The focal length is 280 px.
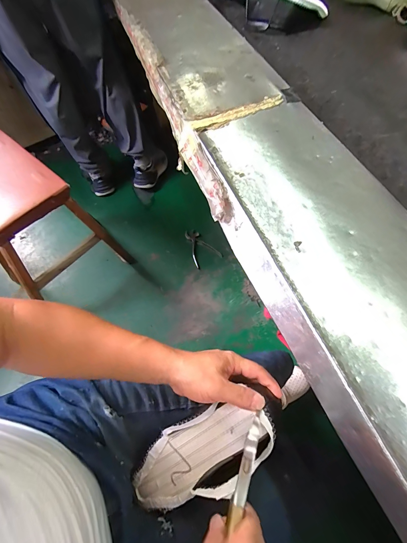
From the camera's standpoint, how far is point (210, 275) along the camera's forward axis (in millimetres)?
1109

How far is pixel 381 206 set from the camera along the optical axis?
0.427 metres

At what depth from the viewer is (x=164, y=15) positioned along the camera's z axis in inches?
28.26

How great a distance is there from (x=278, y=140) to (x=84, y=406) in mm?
526

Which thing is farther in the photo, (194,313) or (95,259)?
(95,259)

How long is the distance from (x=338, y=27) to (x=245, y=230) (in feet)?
2.389

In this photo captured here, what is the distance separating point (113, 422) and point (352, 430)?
30.6 cm

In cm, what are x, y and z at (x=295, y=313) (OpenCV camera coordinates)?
(11.6, 5.3, 35.9)

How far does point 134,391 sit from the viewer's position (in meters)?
0.441

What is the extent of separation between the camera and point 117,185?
131.7 centimetres

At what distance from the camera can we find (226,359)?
36.3 cm

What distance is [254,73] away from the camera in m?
0.593

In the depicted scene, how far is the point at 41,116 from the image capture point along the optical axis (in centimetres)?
113.1

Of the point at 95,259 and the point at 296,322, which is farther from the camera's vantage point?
the point at 95,259

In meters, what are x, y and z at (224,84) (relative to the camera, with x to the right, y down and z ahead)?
(0.043, -0.385, 0.588)

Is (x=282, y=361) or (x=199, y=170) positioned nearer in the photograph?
(x=199, y=170)

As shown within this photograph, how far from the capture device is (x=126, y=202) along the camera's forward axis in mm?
1374

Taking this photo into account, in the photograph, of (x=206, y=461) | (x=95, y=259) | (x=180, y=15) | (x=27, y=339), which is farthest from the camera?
(x=95, y=259)

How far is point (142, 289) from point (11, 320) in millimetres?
740

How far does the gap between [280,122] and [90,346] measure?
48.8 centimetres

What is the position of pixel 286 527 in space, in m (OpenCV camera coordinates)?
(0.114, 0.353, 0.393)

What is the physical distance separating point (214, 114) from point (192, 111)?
4.2 centimetres

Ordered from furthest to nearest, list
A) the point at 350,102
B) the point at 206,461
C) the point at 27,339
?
the point at 350,102 → the point at 206,461 → the point at 27,339
